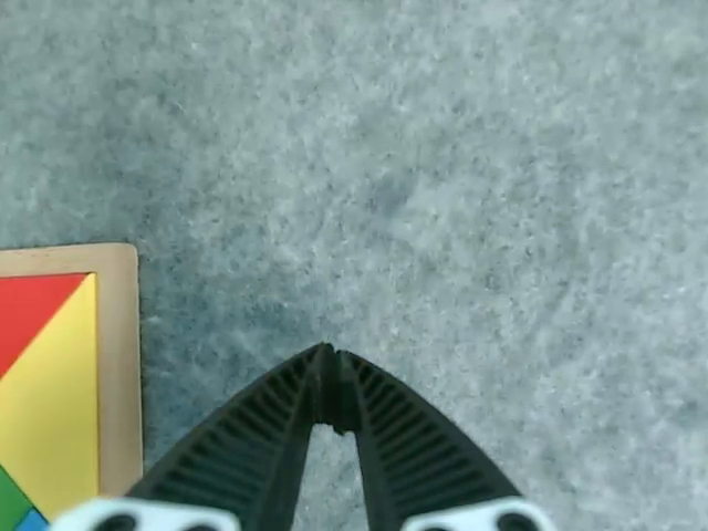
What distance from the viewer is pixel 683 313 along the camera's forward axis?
5.67 inches

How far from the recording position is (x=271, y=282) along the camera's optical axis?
0.163 m

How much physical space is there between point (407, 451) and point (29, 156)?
174 mm

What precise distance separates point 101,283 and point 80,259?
0.037ft

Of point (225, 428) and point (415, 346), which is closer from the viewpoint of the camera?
point (225, 428)

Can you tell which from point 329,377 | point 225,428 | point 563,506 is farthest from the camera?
point 563,506

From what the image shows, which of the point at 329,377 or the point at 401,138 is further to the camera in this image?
the point at 401,138

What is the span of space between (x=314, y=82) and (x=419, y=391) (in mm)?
106

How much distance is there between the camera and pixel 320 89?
165mm

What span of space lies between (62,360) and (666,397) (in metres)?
0.186

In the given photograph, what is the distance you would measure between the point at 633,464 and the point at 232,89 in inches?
6.74

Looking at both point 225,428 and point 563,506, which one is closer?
point 225,428

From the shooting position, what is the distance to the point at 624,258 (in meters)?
0.147

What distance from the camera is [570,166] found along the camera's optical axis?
0.151 meters

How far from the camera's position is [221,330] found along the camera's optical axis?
0.541 feet

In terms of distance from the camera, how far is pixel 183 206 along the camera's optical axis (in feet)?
0.558

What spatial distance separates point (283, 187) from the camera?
6.49 inches

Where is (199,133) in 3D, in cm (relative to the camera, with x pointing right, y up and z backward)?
(-5.7, 4.5, -17.1)

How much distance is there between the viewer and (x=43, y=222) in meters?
0.178

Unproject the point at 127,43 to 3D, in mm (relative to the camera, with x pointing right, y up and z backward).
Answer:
(-85, 79, -177)

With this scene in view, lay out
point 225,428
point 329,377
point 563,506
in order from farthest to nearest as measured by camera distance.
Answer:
point 563,506 > point 329,377 > point 225,428

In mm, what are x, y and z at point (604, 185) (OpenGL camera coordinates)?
(71, 24, -149)

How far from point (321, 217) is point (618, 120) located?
0.095 m
